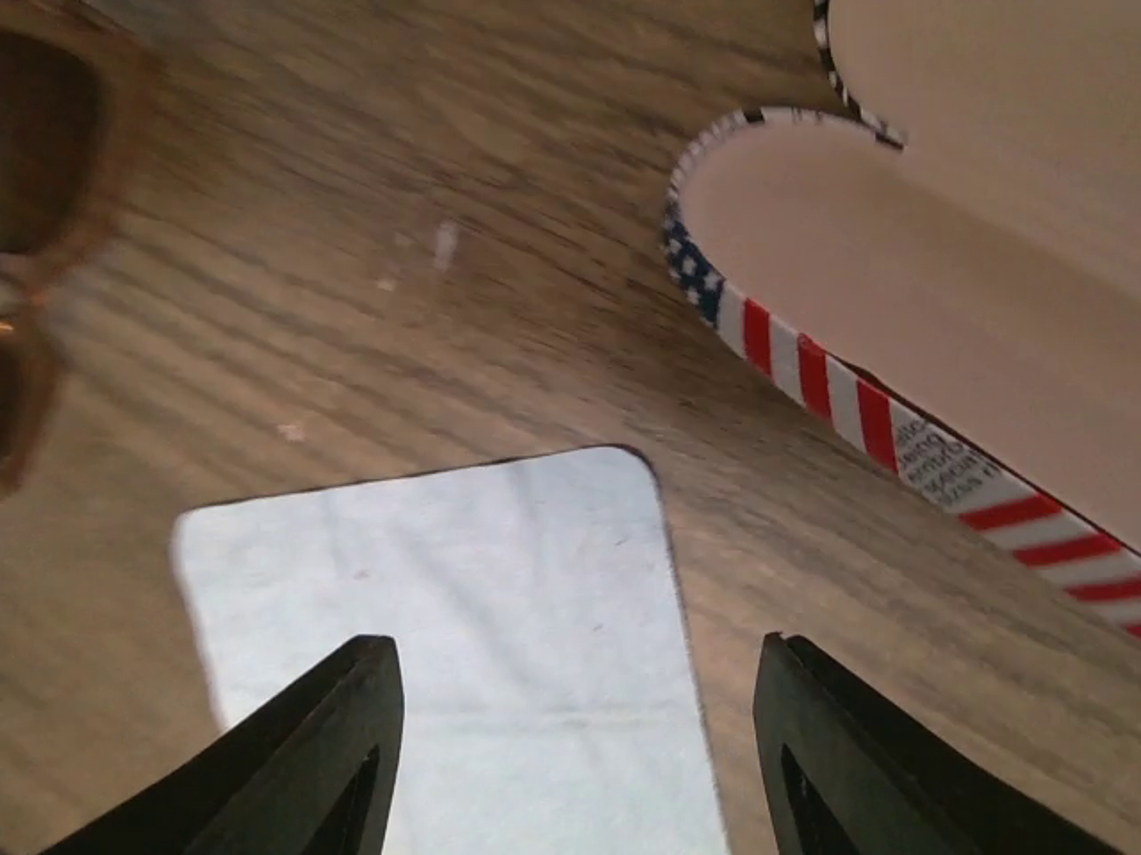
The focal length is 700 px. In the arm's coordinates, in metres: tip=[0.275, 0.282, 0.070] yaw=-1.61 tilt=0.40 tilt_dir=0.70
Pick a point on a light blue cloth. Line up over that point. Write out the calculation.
Light blue cloth: pixel (521, 583)
Spot straight below the gripper: (655, 543)
Offset right in the image ≈ -0.033 m
Offset up in the image ≈ -0.013 m
Image right, in the arm's axes = (cos(yaw), sin(yaw)) = (cos(-1.61), sin(-1.61)) = (-0.039, -0.999)
Image up, in the arm's axes = (-sin(yaw), cos(yaw)) = (0.999, -0.039)
Move = offset right × image right + offset up × image up = -0.033 × (-0.039, -0.999) + (-0.013) × (0.999, -0.039) = (-0.012, 0.033) m
Target = tip + move = (0.275, 0.282) + (-0.012, 0.033) = (0.263, 0.315) m
Distance to move = √((-0.012)² + 0.033²) = 0.035 m
Lined up before the move (within 0.02 m)? 0.035 ≥ 0.02, so no
